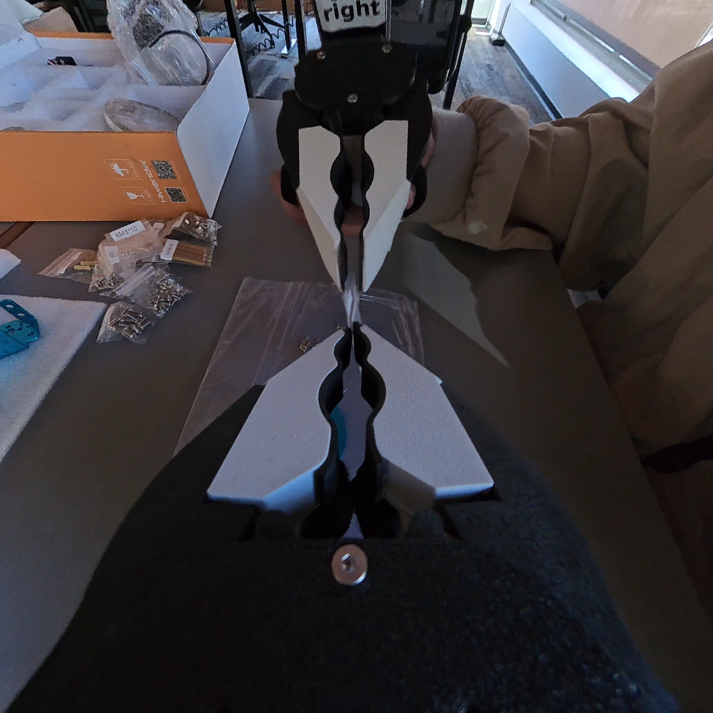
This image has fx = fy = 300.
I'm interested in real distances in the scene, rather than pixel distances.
[request] Tell me the distance between pixel x=365, y=468 and pixel x=492, y=226.
[reply] The distance is about 266 millimeters.
[request] How far into the scene is pixel x=492, y=226, counting from the camera?
[reply] Close to 304 millimeters.
[request] dist pixel x=201, y=55 to pixel x=164, y=503?
[reply] It comes to 551 millimeters.
[request] How far from the camera would you say pixel x=599, y=310 is?
[reply] It's 332 millimeters away.
